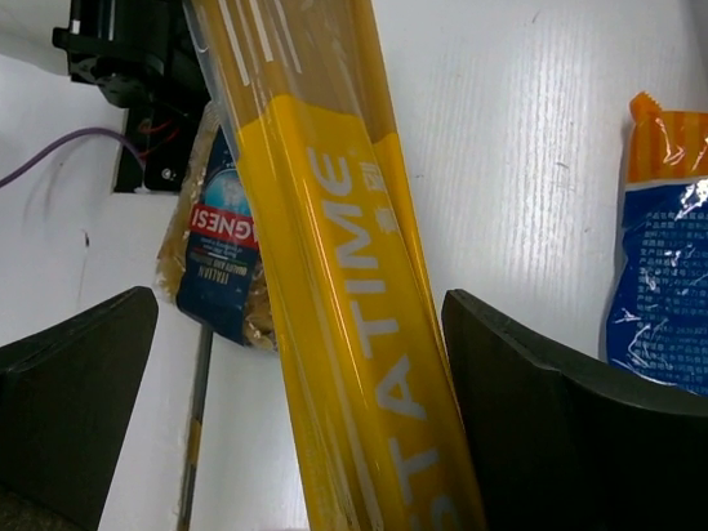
fingertips—the long yellow spaghetti pack at (x=344, y=250) distance (cm)?
3.3 centimeters away.

How far does the blue yellow-edged bag at (x=667, y=276) sit from the gripper fingertips (cm)?
My estimate: 26.2 centimeters.

